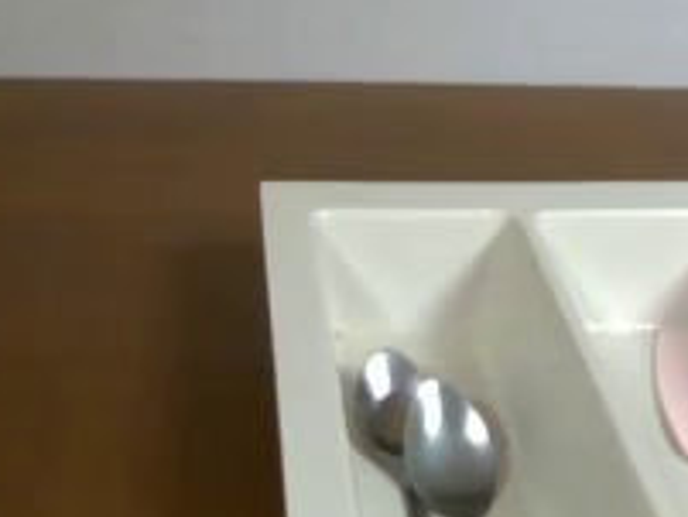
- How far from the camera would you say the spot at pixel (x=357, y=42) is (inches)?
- Around 24.0 in
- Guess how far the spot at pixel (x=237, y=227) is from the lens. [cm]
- Around 48.3 cm
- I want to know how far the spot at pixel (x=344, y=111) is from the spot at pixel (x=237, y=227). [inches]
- Around 5.3 in
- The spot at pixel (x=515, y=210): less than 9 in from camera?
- No
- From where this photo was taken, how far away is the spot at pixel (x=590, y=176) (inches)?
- Around 21.3 in
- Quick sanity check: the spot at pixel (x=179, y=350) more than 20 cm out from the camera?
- Yes
